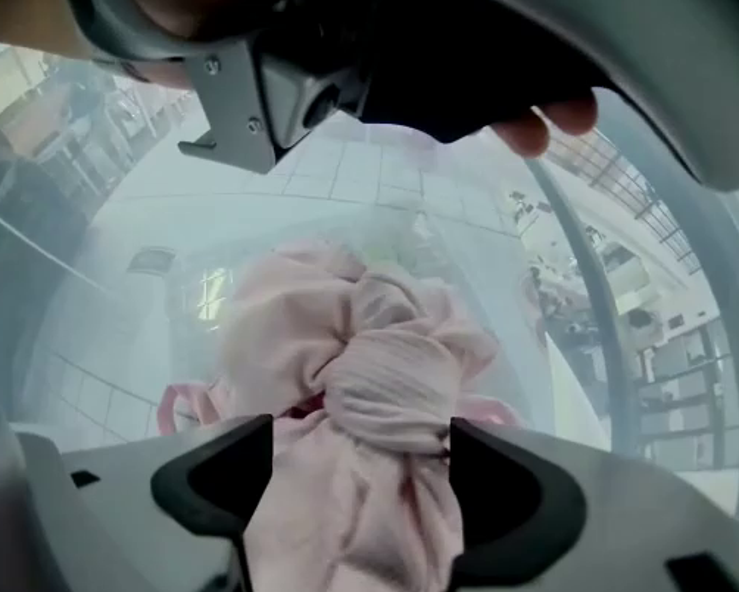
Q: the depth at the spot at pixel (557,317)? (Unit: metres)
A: About 0.267m
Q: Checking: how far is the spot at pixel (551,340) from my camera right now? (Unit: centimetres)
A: About 24.6cm
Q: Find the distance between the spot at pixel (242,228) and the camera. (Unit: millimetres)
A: About 262mm
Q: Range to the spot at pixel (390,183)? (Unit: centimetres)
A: About 33.5cm
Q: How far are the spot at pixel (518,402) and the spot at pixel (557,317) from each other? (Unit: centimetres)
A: About 15.0cm
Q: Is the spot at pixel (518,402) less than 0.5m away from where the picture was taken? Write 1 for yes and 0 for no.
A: 1
